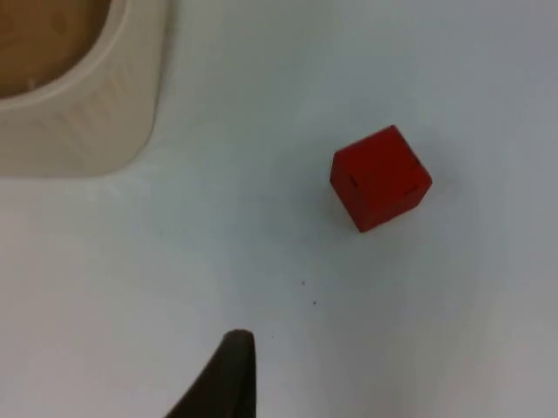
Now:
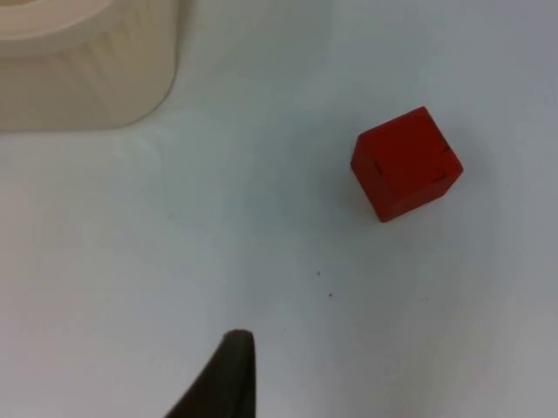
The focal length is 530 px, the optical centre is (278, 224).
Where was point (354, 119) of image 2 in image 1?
[331, 139]
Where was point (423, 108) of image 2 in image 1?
[393, 126]
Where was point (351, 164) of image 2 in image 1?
[330, 180]
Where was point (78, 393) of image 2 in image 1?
[79, 406]
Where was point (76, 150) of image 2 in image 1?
[70, 176]
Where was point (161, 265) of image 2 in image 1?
[154, 281]
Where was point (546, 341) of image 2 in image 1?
[518, 339]
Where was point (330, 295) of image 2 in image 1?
[315, 303]
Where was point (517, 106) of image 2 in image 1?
[482, 122]
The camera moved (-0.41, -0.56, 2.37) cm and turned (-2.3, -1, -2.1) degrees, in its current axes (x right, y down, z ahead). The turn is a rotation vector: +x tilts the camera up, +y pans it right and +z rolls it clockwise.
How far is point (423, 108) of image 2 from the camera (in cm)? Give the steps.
Match in image 1: (393, 126)
Lens distortion: small
Corrected for the turn = (393, 126) rotated by (2.3, 1, 2.1) degrees = (408, 108)
Parallax in x = 408 - 423 = -15 px
Pixels from centre = 408 - 278 = 130 px
Depth = (focal length * move right - pixels from centre * move ahead) / parallax = (530 * (-0.41) - 130 * 2.37) / (-15) = (-217.3 - 308.1) / (-15) = -525.4 / (-15) = 35.0 cm
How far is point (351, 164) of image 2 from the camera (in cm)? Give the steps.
Match in image 1: (330, 180)
Lens distortion: small
Corrected for the turn = (330, 180) rotated by (2.3, 1, 2.1) degrees = (342, 161)
Parallax in x = 342 - 351 = -9 px, too small to triangulate
Depth ~ 38.3 cm
